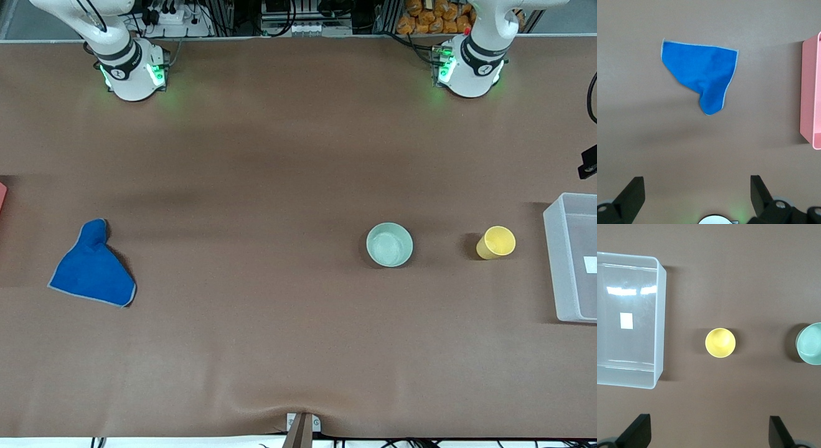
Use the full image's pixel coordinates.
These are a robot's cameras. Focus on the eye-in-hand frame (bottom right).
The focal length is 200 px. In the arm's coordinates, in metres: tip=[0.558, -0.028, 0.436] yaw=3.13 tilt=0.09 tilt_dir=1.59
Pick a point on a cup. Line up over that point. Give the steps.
Cup: at (720, 342)
Going straight down, the gripper lands at: (719, 345)
Error right in the image: about 0.005 m
Error up in the image: about 0.007 m
Image right, in the arm's axes = (cos(yaw), sin(yaw)) = (cos(3.13), sin(3.13)) = (-1.000, 0.012)
Image up, in the arm's axes = (-sin(yaw), cos(yaw)) = (-0.012, -1.000)
Move = error right * image right + error up * image up = 0.005 * (-1.000, 0.012) + 0.007 * (-0.012, -1.000) = (-0.005, -0.007) m
Target = tip + move = (0.558, -0.028) + (-0.005, -0.007) = (0.553, -0.035) m
Length of the move = sqrt((-0.005)^2 + (-0.007)^2) = 0.009 m
Already lined up (within 0.02 m)? 0.009 < 0.02, so yes
